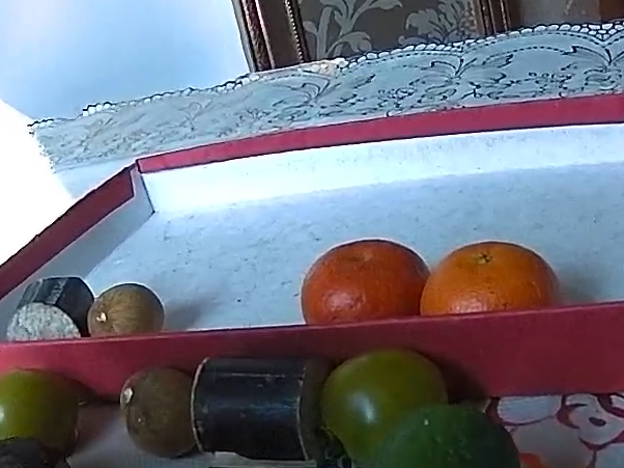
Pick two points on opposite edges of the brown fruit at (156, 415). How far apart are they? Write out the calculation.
Physical size ~ 2.7 cm
Edge pixels: (154, 367), (159, 454)
Apparent size = sqrt((159 - 154)**2 + (454 - 367)**2) = 87 px
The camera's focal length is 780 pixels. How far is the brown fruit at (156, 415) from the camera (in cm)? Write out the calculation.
Depth = focal length * physical size / apparent size = 780 * 2.7 / 87 = 24.2 cm
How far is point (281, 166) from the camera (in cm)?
40.2
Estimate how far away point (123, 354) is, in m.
0.241
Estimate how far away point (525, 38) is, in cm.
62.0
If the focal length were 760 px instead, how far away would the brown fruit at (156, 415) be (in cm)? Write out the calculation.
Depth = focal length * physical size / apparent size = 760 * 2.7 / 87 = 23.6 cm
